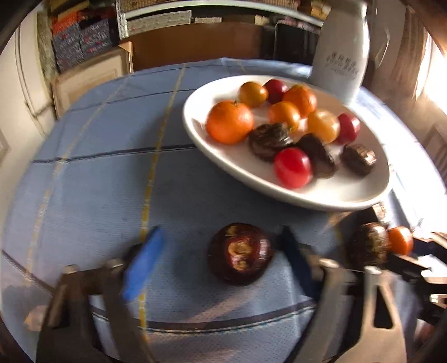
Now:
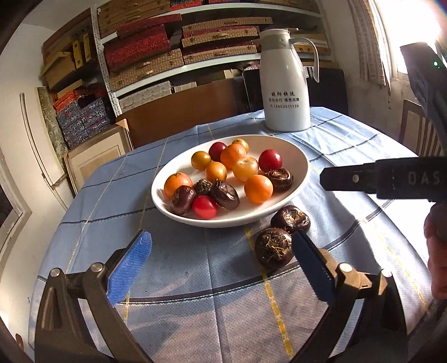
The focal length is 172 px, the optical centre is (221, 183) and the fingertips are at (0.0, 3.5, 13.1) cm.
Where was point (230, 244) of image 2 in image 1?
[314, 233]
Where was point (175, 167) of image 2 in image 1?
[211, 96]
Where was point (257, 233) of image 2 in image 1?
[342, 221]
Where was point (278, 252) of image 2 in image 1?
[381, 259]
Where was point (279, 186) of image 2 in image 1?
[361, 167]
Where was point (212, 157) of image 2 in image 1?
[270, 95]
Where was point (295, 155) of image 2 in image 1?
[364, 132]
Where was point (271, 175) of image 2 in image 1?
[353, 149]
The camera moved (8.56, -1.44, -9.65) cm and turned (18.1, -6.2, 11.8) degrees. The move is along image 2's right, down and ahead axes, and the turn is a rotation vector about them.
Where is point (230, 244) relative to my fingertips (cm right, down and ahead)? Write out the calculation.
Same point in image 1: (314, 233)
Lens distortion: too large to triangulate
Depth ≈ 19.1 cm
Right of the camera ≈ 1.0 cm
Down from the camera ≈ 7.1 cm
Offset = (right, down, depth) - fingertips = (1.0, 7.1, 19.1) - (0.0, 3.5, 13.1) = (1.0, 3.6, 6.0) cm
Is that point where the fingertips would close? no
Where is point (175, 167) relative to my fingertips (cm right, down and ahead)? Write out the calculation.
Same point in image 1: (211, 96)
Lens distortion: small
Without the rotation = (211, 96) rotated by (-18.1, 6.2, -11.8) degrees = (219, 158)
Disparity in x = 219 - 175 = 44 px
Pixels from centre = 219 - 221 = -2 px
Depth = (focal length · move right - pixels from centre · move ahead) / disparity = (172 · 8.56 - (-2) · (-9.65)) / 44 = (1472.32 - 19.3) / 44 = 1453.02 / 44 = 33.0 cm
Right of the camera ≈ -9.0 cm
Down from the camera ≈ -3.2 cm
Offset = (right, down, depth) - fingertips = (-9.0, -3.2, 33.0) - (0.0, 3.5, 13.1) = (-9.0, -6.7, 19.9) cm
Is that point where the fingertips would close? no
